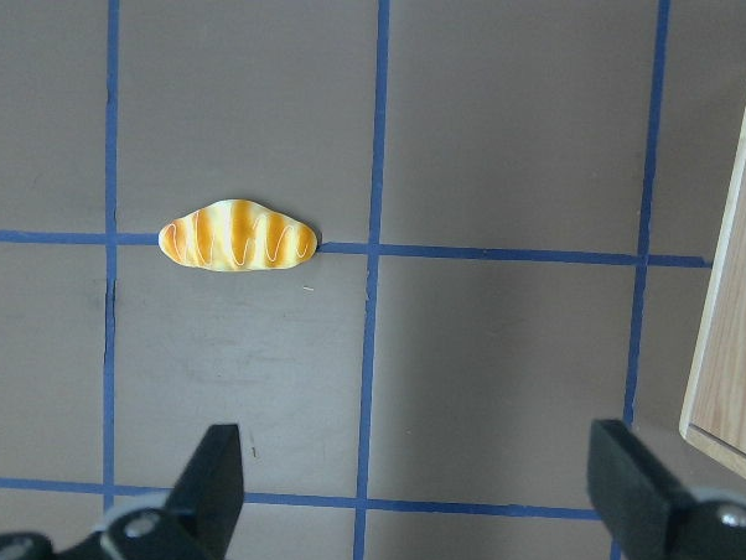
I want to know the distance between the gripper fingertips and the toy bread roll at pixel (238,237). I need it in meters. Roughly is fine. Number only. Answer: 0.34
